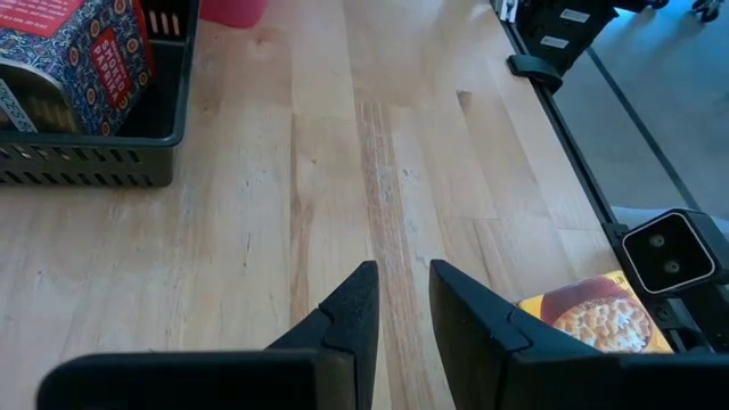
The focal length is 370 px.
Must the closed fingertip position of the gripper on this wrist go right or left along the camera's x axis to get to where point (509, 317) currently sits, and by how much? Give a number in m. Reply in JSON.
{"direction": "right", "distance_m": 0.017}

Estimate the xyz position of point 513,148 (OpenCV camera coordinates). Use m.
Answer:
(0.118, -0.049, 0.298)

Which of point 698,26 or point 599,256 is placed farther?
point 698,26

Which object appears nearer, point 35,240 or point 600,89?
point 35,240

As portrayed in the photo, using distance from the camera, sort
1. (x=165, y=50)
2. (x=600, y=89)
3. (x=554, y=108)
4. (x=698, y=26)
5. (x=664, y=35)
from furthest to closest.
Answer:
(x=698, y=26)
(x=664, y=35)
(x=600, y=89)
(x=554, y=108)
(x=165, y=50)

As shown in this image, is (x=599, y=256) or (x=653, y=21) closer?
(x=599, y=256)

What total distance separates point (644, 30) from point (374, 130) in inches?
137.26

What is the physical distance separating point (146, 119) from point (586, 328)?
26.5 cm

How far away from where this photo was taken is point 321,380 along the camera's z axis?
0.126 feet

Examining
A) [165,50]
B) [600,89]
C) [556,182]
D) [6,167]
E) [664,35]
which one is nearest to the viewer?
[6,167]

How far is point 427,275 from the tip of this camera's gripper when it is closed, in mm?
111

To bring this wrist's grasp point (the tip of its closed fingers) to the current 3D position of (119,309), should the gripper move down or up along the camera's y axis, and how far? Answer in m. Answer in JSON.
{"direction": "down", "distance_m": 0.026}

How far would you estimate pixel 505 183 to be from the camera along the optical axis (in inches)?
10.77

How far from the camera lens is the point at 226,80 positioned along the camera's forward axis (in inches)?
10.09

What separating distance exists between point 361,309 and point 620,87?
2680mm

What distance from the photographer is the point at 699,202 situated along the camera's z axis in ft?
5.75

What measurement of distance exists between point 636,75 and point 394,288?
9.267 feet

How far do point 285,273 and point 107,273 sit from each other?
3.22 inches

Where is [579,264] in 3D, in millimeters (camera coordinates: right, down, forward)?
(144, 38, 250)

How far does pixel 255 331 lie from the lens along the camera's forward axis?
17.4 centimetres

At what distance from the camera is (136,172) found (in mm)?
179

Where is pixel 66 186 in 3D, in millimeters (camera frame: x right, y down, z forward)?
(-154, -12, 187)

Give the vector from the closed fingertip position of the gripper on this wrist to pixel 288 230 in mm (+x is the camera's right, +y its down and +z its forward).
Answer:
(-54, -7, 98)

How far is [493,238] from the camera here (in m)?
0.24

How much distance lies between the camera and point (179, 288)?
0.576 feet

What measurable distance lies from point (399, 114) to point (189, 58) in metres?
0.15

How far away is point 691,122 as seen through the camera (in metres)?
2.16
